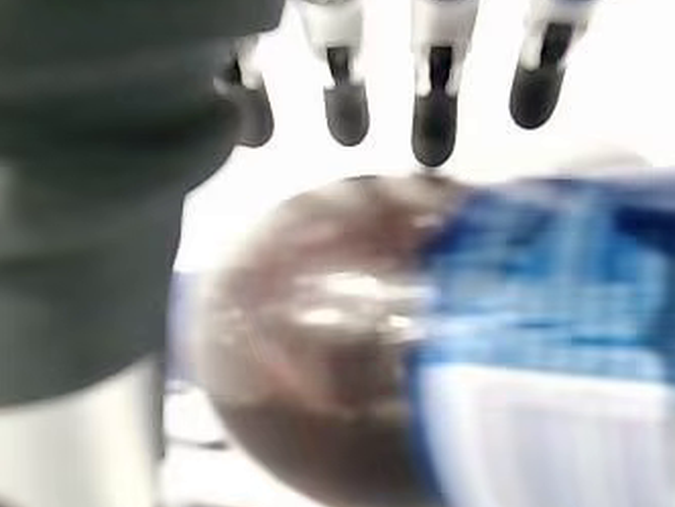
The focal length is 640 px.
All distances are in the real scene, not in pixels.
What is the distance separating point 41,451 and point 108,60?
0.169 ft

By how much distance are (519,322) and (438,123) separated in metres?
0.11

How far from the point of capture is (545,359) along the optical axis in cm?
8.3

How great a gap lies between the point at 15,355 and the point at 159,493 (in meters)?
0.04

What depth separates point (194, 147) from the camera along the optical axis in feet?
0.22

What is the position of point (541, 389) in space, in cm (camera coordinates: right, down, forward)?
(2.7, 1.8, 8.3)

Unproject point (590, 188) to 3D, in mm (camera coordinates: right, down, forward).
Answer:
(36, -9, 93)

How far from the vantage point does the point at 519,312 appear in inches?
3.42

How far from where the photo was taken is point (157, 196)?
66 mm

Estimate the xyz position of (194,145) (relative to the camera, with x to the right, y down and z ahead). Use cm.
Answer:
(-1.5, -1.1, 6.7)

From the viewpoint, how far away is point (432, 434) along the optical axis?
9.3 cm

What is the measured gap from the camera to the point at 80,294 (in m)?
0.07

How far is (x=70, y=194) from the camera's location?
0.195 ft

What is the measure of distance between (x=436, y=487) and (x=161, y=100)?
0.224ft

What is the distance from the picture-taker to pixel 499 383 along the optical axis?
0.283 ft

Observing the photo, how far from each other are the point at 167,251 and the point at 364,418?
43 millimetres

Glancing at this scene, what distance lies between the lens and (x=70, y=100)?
56 millimetres
